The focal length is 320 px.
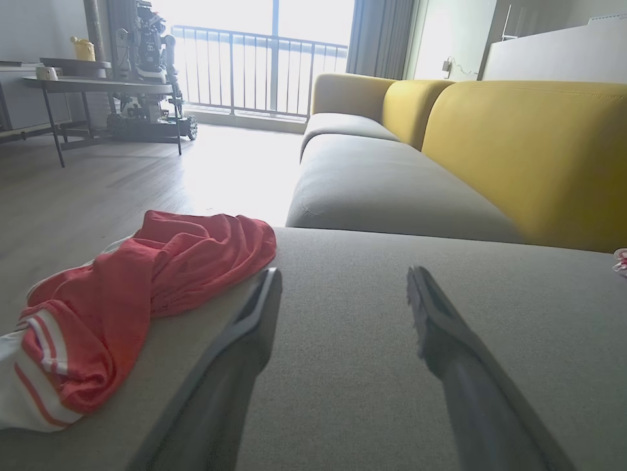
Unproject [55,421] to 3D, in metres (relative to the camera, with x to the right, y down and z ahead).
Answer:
(-0.170, 0.122, 0.211)

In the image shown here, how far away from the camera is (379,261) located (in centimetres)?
43.6

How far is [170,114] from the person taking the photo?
296.3 cm

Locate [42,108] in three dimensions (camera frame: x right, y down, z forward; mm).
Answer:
(-1760, -822, 2187)

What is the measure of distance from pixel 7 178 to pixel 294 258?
6.786 feet

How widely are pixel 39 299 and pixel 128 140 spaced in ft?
9.184

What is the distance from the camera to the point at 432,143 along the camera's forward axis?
61.01 inches

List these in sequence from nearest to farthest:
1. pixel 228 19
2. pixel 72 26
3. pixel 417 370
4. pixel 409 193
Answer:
1. pixel 417 370
2. pixel 409 193
3. pixel 72 26
4. pixel 228 19

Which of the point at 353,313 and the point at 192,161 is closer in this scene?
the point at 353,313

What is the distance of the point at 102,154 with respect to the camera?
2.283m

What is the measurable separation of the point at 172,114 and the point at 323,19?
1.984 m

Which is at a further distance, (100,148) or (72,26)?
(72,26)

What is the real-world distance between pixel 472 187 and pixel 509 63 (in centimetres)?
90.8

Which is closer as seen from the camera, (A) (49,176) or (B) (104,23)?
(A) (49,176)

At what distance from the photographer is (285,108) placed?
3.983m

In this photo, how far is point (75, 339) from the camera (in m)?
0.265

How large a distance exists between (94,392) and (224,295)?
0.145 m

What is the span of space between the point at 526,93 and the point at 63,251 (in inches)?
62.15

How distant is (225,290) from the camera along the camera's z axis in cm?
35.8

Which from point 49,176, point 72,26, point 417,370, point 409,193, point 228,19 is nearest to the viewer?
point 417,370

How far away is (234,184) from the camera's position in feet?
6.405

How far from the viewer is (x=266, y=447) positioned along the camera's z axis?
21.3 centimetres

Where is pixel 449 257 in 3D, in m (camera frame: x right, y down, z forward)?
(0.202, 0.033, 0.460)
